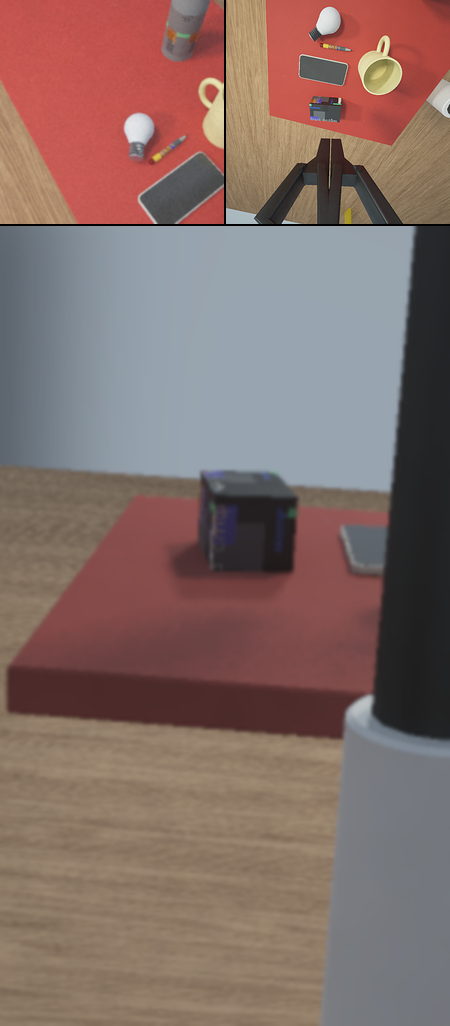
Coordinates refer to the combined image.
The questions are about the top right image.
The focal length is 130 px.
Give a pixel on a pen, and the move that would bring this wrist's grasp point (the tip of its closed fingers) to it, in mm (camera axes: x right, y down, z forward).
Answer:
(334, 47), offset (-3, -205, 223)

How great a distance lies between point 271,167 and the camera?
6.696 feet

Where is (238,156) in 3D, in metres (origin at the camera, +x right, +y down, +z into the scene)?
(-1.607, 0.727, 1.946)

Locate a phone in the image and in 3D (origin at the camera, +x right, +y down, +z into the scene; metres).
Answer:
(323,69), at (-0.046, -0.126, 0.377)

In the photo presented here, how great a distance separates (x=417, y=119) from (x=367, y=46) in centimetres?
133.8

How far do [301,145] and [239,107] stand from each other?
0.891 meters

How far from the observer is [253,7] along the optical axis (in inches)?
36.43

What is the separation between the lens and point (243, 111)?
1453mm

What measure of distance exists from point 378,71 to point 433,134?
1.527 meters

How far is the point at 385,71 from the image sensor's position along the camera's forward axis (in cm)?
37.5

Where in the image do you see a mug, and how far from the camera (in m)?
[380,70], 0.377 m

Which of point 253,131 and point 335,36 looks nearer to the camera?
point 335,36

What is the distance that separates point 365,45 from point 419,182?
241.4 centimetres

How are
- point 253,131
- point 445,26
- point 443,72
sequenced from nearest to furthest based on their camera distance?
point 445,26, point 443,72, point 253,131

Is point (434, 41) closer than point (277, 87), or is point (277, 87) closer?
point (434, 41)

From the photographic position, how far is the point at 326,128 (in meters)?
0.511

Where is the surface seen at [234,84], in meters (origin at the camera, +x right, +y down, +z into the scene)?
(-1.095, -0.292, 1.270)

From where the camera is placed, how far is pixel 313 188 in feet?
7.689

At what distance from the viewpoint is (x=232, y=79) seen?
1243 millimetres

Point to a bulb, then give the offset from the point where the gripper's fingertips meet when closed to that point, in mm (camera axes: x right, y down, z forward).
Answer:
(326, 23), offset (-20, -228, 162)

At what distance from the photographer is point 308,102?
44.9 centimetres

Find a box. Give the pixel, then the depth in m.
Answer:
[325, 108], 0.392 m
